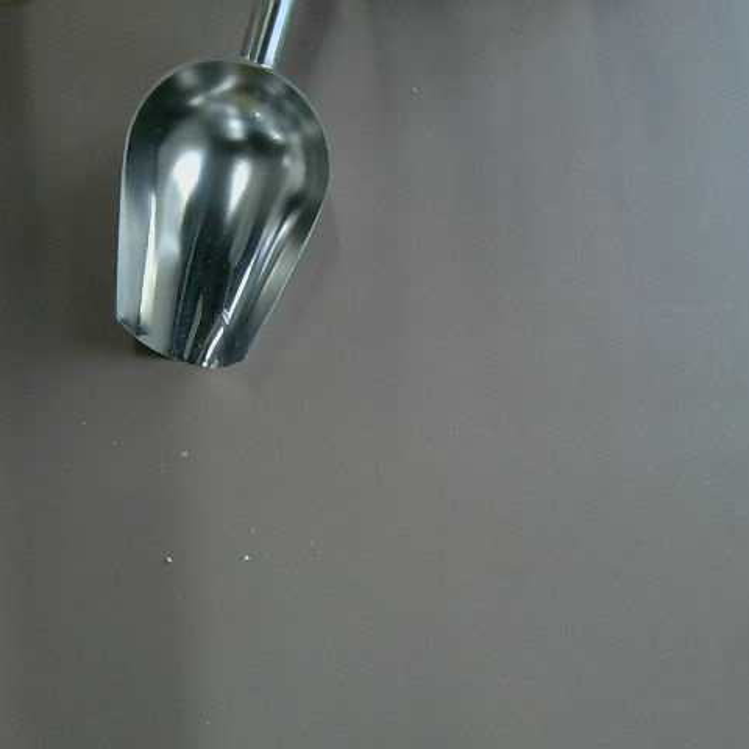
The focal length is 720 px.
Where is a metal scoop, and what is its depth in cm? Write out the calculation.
Pixel: (220, 211)
Endpoints: (211, 368), (233, 59)
Size in the image = sqrt((233 - 211)^2 + (368 - 59)^2) = 310 px
Real size: about 14.6 cm
Depth = focal length * real size / size in the image = 720 * 14.6 / 310 = 33.9 cm
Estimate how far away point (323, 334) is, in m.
0.384
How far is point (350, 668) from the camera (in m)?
0.382
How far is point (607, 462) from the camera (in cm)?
39.3
